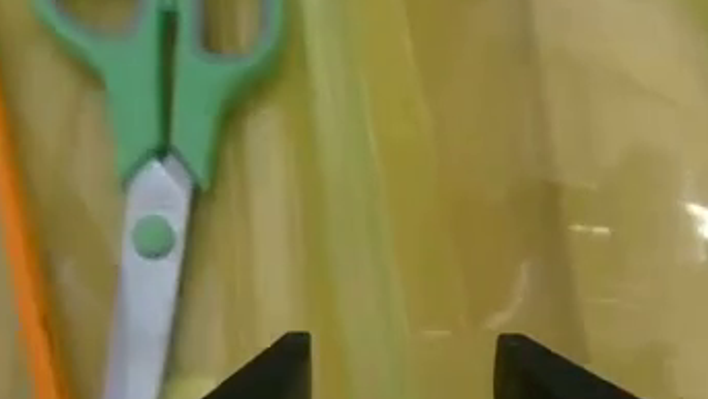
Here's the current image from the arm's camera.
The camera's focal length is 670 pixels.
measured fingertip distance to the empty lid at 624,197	9.5 centimeters
